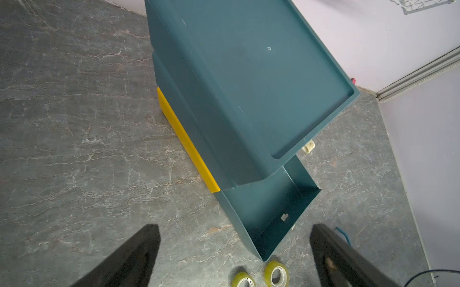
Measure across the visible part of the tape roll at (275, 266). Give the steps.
Physical size ≈ 4.8 cm
Opposite edges: (264, 273), (288, 273)
Apparent size = 288 − 264 = 24 px
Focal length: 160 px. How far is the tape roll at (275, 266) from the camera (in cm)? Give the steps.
Distance = focal length × physical size / apparent size = 160 × 4.8 / 24 = 32.0 cm
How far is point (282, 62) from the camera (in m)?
0.18
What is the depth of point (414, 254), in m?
0.47
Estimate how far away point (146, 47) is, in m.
0.38
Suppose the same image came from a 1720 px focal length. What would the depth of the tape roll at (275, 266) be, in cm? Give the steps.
Distance = focal length × physical size / apparent size = 1720 × 4.8 / 24 = 344.0 cm
